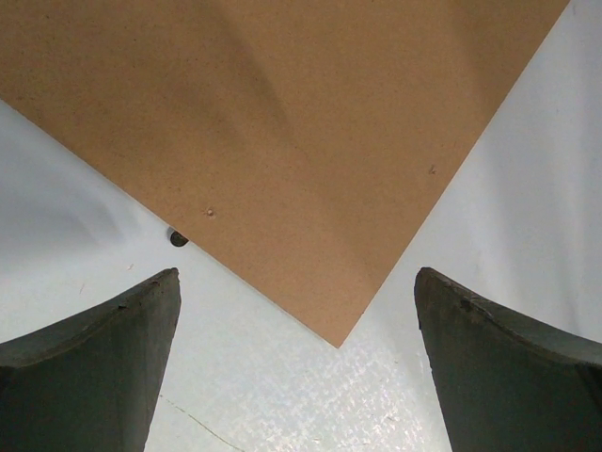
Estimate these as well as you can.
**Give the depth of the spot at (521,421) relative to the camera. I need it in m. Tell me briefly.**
It's about 0.078 metres away.

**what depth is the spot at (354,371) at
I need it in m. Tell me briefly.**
Estimated at 0.225 metres.

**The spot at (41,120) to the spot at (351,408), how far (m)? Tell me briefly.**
roughly 0.203 metres

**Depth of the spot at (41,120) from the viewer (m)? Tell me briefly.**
Estimated at 0.141 metres.

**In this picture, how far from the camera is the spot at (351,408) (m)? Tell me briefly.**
Approximately 0.227 metres.

